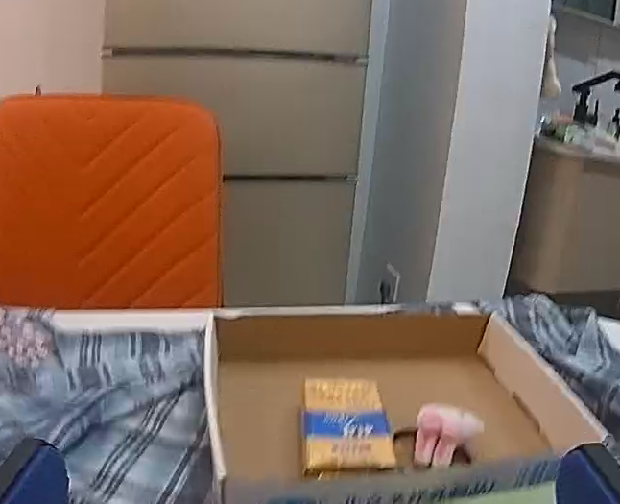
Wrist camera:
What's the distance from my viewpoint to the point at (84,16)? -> 139.3 centimeters
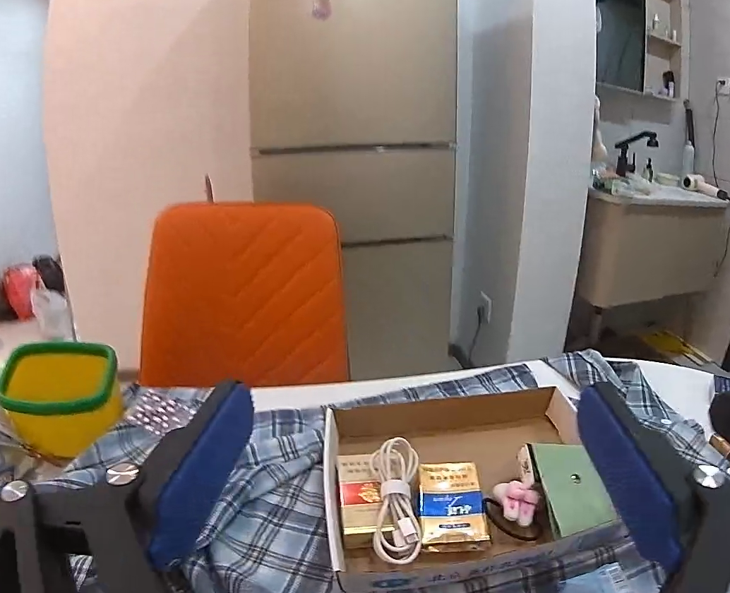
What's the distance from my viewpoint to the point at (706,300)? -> 163.7 centimeters
